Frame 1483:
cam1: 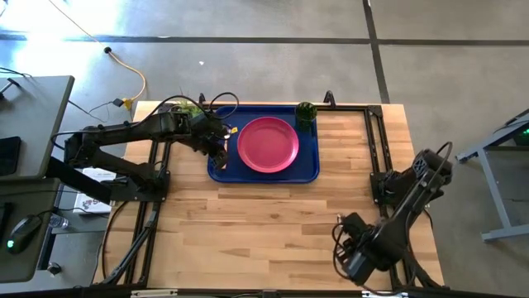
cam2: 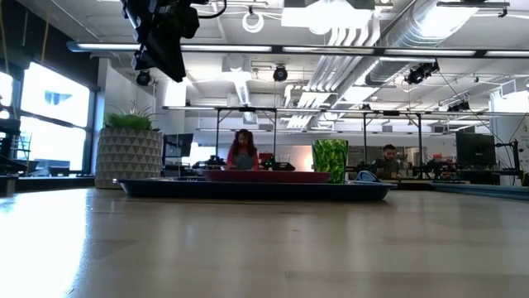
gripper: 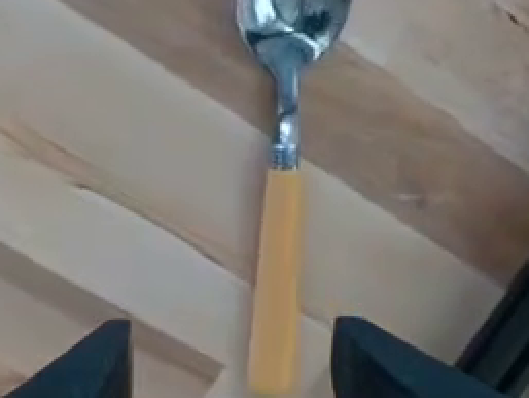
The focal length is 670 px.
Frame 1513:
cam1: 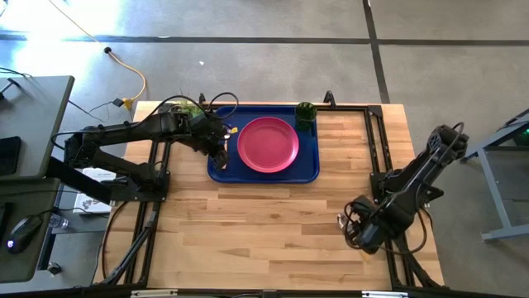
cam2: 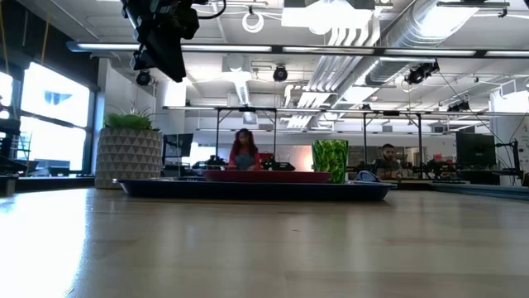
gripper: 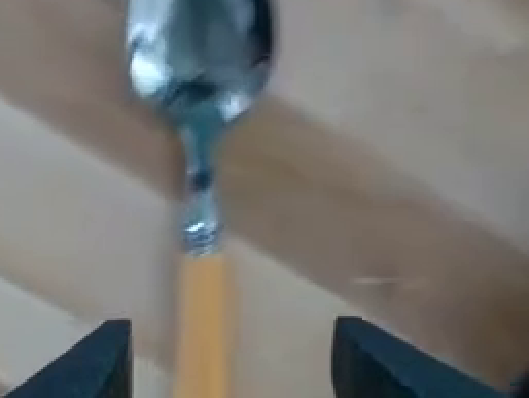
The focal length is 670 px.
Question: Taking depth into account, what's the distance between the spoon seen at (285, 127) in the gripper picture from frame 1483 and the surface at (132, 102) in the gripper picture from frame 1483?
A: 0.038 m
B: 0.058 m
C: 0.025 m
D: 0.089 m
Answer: B

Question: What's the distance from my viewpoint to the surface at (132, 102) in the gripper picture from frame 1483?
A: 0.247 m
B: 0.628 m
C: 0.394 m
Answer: A

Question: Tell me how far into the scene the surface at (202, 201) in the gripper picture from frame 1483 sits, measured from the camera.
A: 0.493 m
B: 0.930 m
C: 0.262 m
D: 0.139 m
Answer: C

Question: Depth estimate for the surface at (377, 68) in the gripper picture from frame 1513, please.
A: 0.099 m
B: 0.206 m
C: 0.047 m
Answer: B

